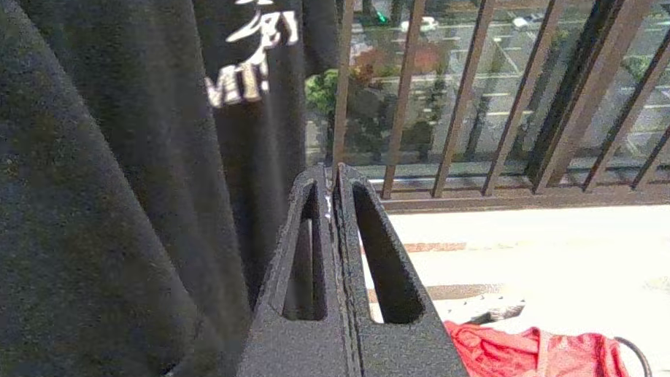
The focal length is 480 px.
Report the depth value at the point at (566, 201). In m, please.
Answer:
1.25
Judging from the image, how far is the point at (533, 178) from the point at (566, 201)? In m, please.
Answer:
0.10
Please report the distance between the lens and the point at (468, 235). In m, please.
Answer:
1.20
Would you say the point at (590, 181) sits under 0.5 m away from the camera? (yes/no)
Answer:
No.
